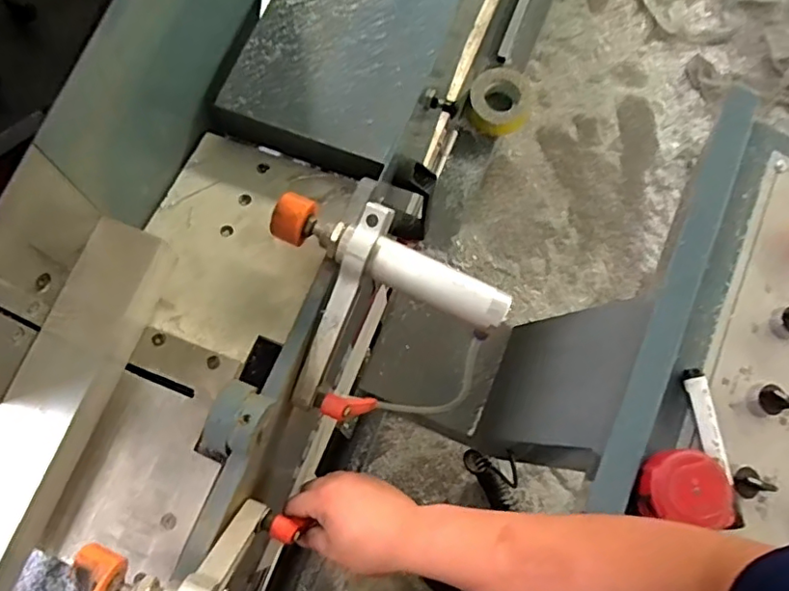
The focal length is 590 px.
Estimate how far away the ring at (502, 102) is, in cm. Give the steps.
Endpoints: (497, 66), (497, 138)
Physical span ≈ 15.8 cm
Span in the image = 138 - 66 = 72 px
Depth = focal length · physical span / span in the image = 590 · 15.8 / 72 = 129.5 cm
